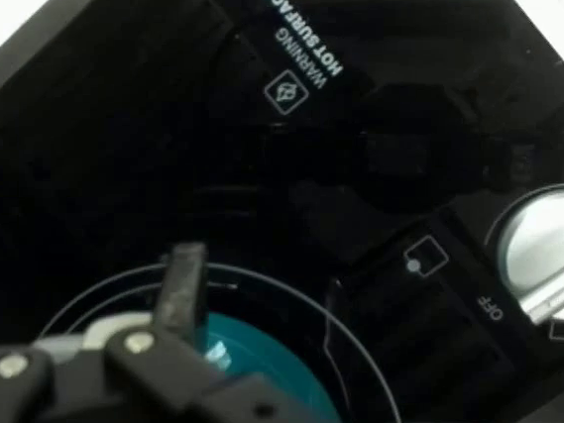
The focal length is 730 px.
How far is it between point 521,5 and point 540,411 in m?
0.130

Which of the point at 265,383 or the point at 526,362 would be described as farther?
the point at 526,362

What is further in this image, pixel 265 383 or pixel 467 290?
pixel 467 290

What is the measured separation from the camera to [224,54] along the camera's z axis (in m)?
0.226

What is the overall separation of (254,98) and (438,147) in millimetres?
59

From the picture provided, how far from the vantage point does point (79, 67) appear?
0.763 ft

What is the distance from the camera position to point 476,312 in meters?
0.237

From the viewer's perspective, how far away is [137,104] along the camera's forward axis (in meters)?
0.233

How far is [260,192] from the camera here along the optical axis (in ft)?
0.772

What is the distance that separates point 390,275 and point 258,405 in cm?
14.8

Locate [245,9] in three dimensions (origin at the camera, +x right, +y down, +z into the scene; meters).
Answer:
(-0.012, -0.063, 0.222)

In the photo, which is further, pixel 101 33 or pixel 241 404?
pixel 101 33

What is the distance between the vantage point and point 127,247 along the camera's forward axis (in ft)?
0.806

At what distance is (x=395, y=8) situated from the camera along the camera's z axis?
0.713 ft

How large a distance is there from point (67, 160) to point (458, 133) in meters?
0.127

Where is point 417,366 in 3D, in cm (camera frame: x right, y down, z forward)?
(4.4, 5.1, 24.4)

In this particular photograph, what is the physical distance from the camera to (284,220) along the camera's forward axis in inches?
9.32

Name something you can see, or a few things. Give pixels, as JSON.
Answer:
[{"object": "pot", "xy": [266, 363]}]
